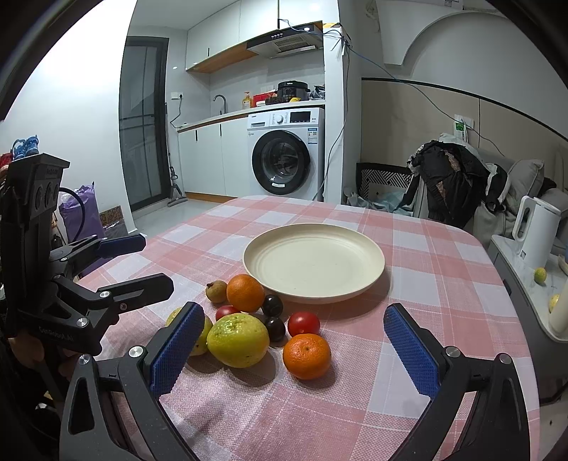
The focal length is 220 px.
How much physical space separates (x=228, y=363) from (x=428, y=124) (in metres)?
2.124

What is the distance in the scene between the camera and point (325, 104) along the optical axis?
134.7 centimetres

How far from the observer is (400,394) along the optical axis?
14.6 cm

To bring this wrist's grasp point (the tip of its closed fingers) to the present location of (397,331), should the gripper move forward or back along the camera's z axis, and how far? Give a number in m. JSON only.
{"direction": "back", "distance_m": 0.039}

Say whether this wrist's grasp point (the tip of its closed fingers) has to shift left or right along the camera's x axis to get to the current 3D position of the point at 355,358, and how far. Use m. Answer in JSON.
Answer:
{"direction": "right", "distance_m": 0.060}

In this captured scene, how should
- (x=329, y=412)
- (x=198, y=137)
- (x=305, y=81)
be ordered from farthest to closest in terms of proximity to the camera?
(x=198, y=137) > (x=305, y=81) > (x=329, y=412)

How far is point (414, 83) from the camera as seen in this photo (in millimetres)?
1307

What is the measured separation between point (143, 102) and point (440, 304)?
9.905ft

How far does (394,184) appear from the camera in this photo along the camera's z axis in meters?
1.809

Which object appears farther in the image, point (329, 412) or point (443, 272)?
point (443, 272)

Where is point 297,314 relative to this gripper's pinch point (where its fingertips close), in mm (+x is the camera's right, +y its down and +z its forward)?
(2, 34, 83)

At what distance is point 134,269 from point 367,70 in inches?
87.48

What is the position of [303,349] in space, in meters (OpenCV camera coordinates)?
(0.008, 0.089, 0.169)

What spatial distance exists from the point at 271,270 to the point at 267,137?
5.031 feet

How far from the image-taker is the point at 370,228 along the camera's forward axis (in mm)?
470

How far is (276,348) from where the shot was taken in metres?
0.205

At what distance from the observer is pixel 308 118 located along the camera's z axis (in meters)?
1.383

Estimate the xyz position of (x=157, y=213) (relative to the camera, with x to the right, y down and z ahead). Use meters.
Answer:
(-1.607, -0.372, 2.187)

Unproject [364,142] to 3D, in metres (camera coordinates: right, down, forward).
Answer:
(0.667, -0.967, 1.808)

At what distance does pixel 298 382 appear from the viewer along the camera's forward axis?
0.557ft

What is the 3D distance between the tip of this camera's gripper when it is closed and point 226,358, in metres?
0.088

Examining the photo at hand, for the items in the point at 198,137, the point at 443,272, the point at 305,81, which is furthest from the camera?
the point at 198,137

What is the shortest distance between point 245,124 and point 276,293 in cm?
195.8

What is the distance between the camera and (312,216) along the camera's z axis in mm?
533

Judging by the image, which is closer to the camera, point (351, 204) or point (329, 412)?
point (329, 412)

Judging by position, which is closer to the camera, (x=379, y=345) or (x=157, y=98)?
(x=379, y=345)

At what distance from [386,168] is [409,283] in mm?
1812
